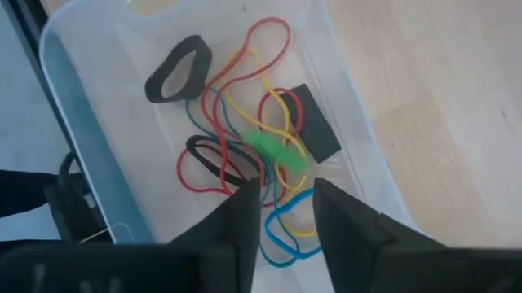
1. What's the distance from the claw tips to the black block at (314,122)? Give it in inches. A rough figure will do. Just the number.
4
